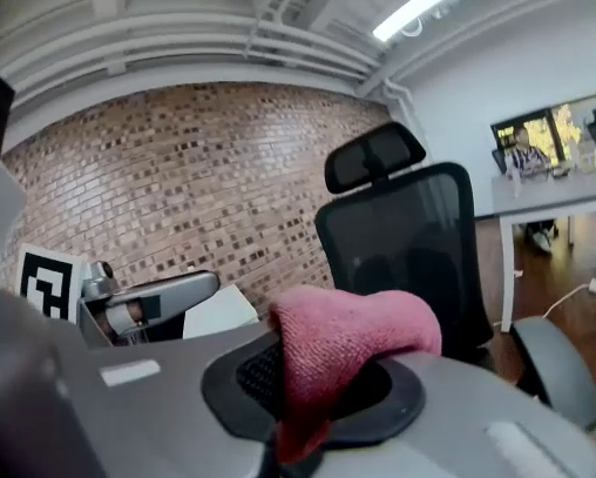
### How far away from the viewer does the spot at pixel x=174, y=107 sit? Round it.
Its depth is about 98 centimeters.

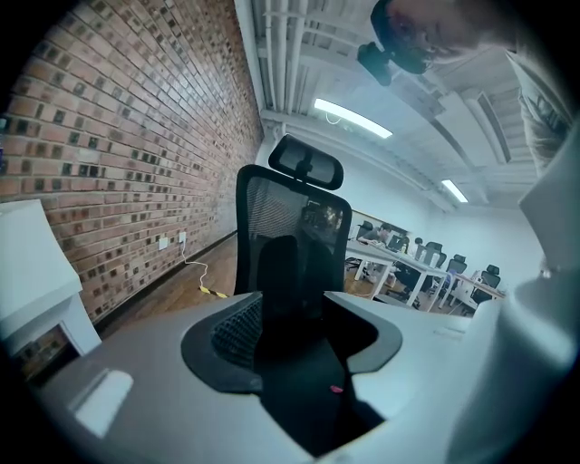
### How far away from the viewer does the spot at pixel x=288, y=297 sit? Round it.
Its depth is about 42 centimeters.

